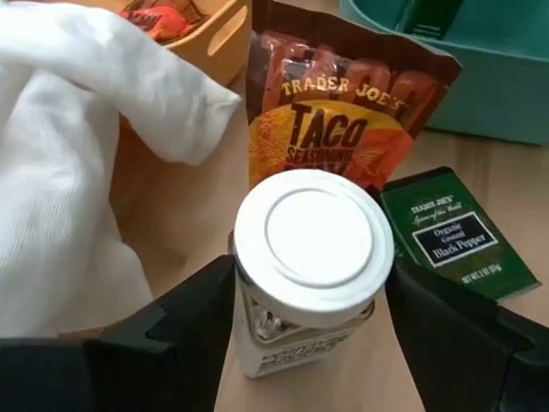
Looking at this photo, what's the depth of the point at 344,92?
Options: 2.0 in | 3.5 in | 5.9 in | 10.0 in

5.9 in

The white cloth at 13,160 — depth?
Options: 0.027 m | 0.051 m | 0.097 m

0.097 m

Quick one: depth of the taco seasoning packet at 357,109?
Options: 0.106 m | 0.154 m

0.154 m

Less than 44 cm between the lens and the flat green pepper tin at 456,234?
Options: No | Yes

Yes

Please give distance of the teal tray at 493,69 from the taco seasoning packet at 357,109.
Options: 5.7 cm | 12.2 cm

12.2 cm

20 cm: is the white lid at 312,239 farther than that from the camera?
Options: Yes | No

No

